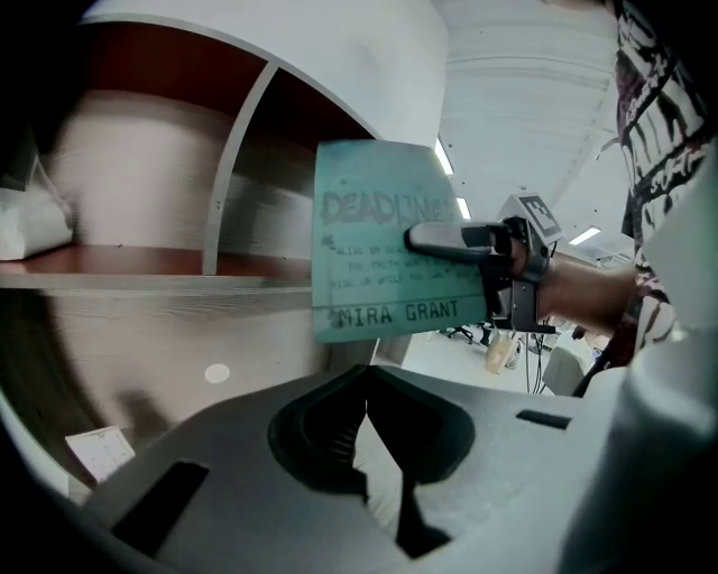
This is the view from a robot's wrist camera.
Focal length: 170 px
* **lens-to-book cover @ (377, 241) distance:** 5.9 inches
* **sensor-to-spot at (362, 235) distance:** 5.9 inches
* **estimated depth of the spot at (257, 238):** 9.5 inches
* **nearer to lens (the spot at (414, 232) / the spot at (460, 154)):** the spot at (414, 232)
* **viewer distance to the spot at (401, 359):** 24.0 inches
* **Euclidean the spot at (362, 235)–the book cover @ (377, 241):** 0.6 inches
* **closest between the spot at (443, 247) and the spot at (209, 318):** the spot at (443, 247)
